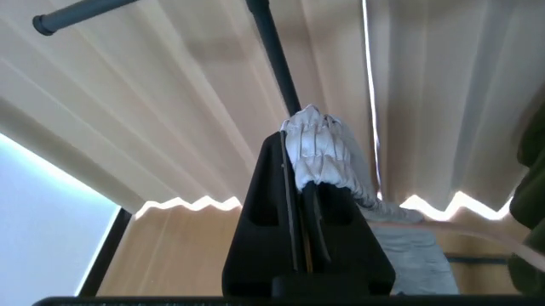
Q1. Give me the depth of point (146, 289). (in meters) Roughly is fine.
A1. 1.37 m

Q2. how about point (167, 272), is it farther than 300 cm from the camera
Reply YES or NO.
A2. NO

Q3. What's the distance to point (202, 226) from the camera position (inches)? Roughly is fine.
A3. 56 in

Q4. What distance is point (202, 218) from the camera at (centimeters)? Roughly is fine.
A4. 146 cm

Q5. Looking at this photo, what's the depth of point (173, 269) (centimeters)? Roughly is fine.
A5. 138 cm

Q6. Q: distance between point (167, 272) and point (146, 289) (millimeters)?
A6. 129 mm

